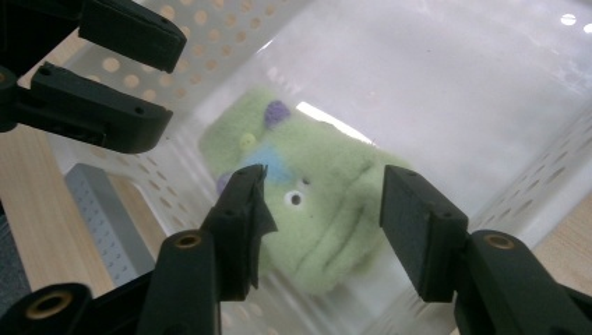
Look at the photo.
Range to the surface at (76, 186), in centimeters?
13.6
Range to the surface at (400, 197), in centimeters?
8.8
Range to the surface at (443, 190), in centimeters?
17.0
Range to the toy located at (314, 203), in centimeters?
14.2
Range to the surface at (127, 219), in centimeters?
13.3
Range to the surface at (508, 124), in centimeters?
17.0
